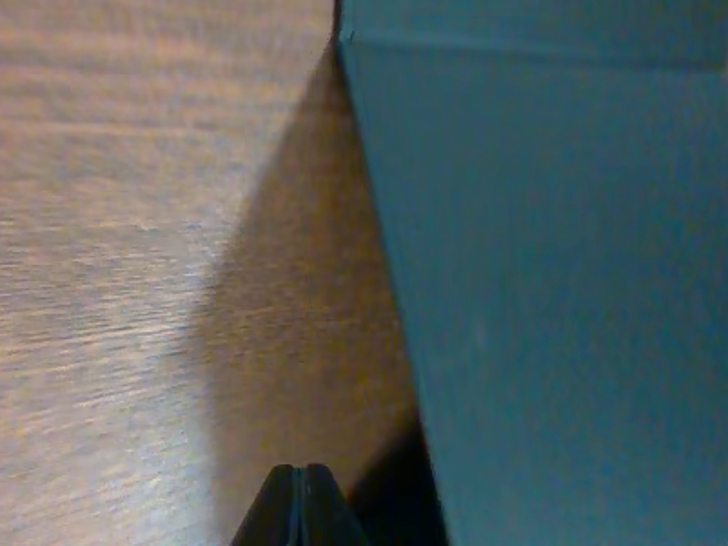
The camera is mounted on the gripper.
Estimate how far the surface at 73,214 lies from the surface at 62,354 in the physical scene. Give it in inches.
Approximately 1.5 inches.
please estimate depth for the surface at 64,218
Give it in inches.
Approximately 5.5 inches.
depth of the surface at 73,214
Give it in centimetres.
Approximately 14.2 centimetres.
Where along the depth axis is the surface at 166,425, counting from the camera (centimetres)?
Approximately 16.9 centimetres.
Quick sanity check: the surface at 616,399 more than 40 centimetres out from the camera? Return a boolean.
False
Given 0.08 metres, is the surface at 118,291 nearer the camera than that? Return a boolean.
False
